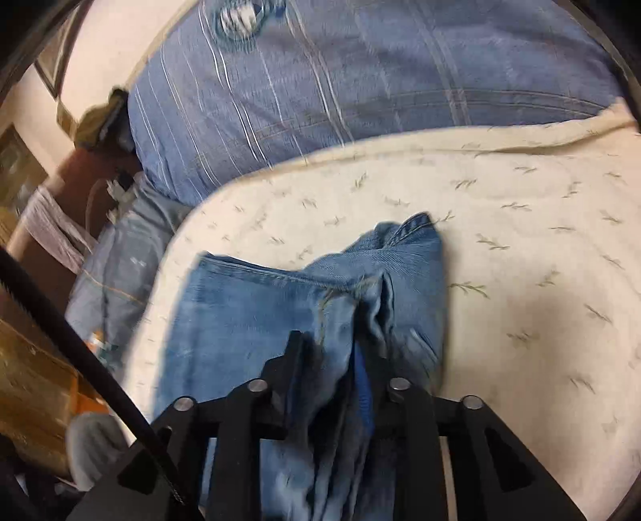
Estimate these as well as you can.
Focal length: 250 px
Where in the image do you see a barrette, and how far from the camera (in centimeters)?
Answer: no barrette visible
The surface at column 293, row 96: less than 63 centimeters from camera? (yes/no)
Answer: yes
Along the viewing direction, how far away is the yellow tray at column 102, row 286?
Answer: no yellow tray in this image
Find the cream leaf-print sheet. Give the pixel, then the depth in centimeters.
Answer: column 521, row 192, 15.7 centimeters
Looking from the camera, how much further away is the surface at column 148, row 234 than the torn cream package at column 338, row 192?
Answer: torn cream package not found
